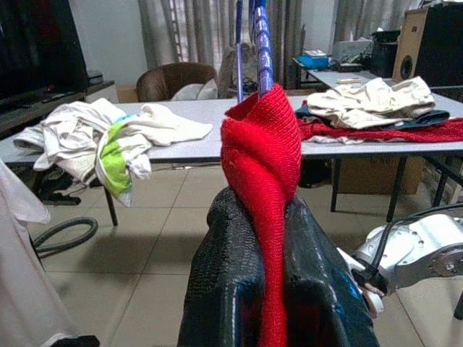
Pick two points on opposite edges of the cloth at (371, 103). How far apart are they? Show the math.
True span: about 34.3 cm
Endpoints: (314, 114), (430, 92)
Span in the image = sqrt((430 - 314)^2 + (114 - 92)^2) = 118 px
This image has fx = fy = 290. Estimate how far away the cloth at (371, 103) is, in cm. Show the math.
Depth = focal length * true span / span in the image = 290 * 34.3 / 118 = 84.3 cm
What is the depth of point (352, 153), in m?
0.790
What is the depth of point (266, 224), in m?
0.066
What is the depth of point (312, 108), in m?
0.977
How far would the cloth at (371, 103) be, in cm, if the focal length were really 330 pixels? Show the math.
Depth = focal length * true span / span in the image = 330 * 34.3 / 118 = 95.9 cm
